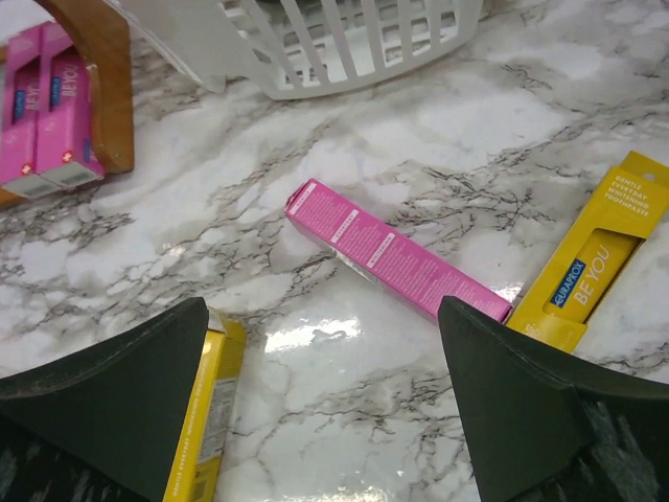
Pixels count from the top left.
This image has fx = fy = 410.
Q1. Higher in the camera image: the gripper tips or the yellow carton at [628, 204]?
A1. The yellow carton at [628, 204]

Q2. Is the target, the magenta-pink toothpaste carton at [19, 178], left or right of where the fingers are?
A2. Left

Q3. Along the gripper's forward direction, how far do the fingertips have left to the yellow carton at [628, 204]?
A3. 3.8 inches

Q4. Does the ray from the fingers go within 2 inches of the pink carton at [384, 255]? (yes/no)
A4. No

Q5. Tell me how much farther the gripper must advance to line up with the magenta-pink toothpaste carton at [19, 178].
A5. 7.1 inches

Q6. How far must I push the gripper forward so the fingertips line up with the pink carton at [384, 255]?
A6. 3.5 inches

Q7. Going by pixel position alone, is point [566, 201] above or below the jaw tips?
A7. Above

